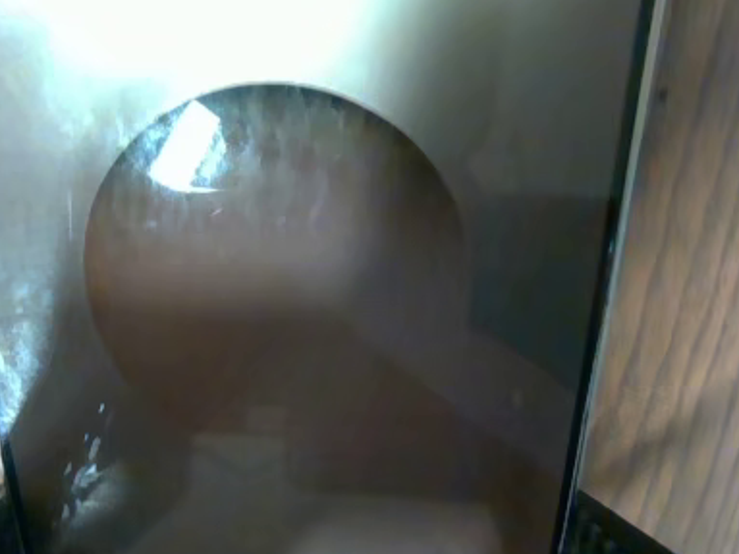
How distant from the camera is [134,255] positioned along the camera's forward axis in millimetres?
71

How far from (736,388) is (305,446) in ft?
0.804

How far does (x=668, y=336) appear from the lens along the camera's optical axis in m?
0.242

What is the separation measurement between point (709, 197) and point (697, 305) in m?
0.044

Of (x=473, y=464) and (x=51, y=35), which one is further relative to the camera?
(x=473, y=464)

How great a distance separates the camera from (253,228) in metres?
0.071

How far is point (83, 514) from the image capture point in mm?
81

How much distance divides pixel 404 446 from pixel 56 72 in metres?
0.061

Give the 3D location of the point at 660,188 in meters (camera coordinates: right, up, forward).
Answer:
(0.090, 0.028, 0.207)

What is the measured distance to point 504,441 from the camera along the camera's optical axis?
3.43 inches

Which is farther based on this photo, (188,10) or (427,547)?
(427,547)

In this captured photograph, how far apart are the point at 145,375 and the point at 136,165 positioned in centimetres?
2.6

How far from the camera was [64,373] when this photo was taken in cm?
7.5

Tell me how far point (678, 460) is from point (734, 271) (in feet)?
0.315

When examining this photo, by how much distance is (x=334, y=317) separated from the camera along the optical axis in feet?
0.250

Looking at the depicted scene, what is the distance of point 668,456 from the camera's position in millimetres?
280

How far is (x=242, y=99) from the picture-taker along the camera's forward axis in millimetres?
67

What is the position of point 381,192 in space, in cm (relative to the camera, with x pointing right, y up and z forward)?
(0.1, 1.0, 7.4)

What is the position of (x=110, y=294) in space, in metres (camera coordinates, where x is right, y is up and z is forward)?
(-0.031, -0.002, 0.072)

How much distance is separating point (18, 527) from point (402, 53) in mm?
79

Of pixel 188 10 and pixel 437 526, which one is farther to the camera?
pixel 437 526
